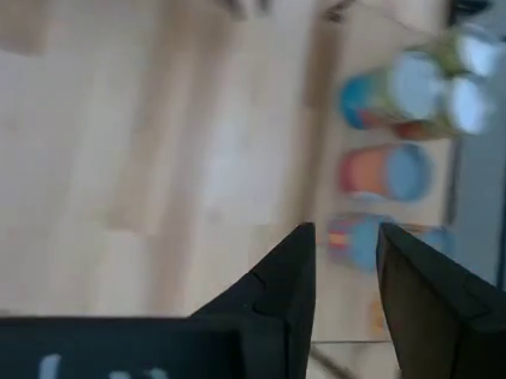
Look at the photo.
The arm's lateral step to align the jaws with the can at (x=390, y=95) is 7 centimeters to the right.
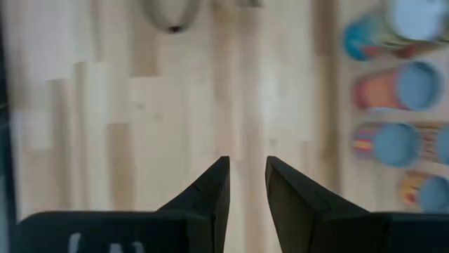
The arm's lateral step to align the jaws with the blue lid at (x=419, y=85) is 23 centimeters to the right.
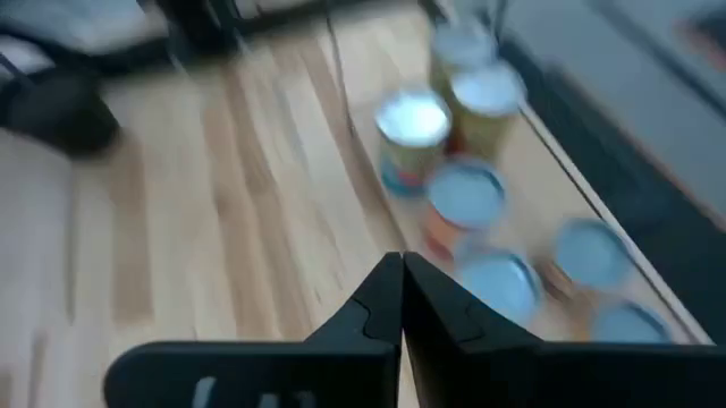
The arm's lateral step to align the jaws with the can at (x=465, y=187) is 7 centimeters to the right.
